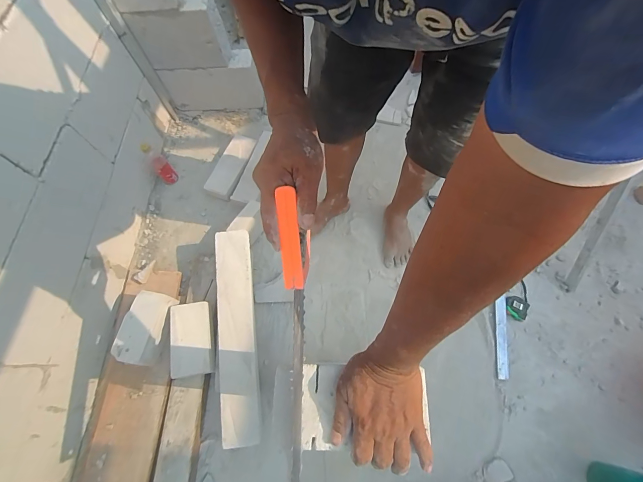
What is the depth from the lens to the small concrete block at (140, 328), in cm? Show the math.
Edge pixels: (158, 292), (131, 364)
True size across the line of sight ≈ 22.1 cm
Apparent size = √((158 - 131)² + (364 - 292)²) = 77 px
Focal length ≈ 320 px
Distance = focal length · true size / apparent size = 320 · 22.1 / 77 = 91.8 cm
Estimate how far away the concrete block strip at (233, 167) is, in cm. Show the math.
Edge pixels: (244, 136), (214, 196)
True size across the line of sight ≈ 26.3 cm
Apparent size = √((244 - 214)² + (196 - 136)²) = 67 px
Distance = focal length · true size / apparent size = 320 · 26.3 / 67 = 125.6 cm
